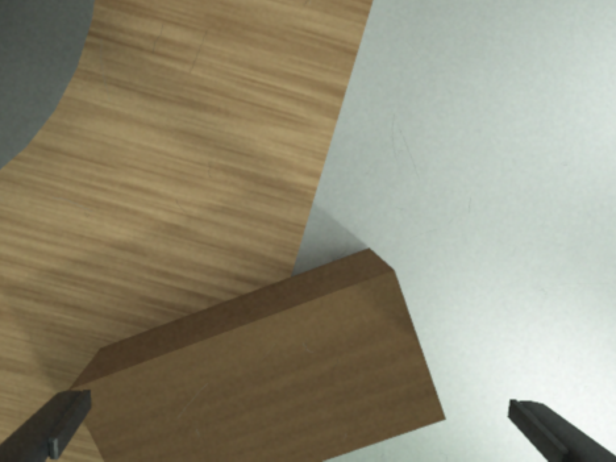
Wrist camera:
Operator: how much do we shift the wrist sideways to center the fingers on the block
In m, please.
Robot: 0.007 m left
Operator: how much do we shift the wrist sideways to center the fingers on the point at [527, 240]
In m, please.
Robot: 0.072 m right
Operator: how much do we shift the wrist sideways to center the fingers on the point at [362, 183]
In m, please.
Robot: 0.021 m right
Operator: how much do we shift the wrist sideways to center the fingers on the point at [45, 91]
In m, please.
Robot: 0.064 m left
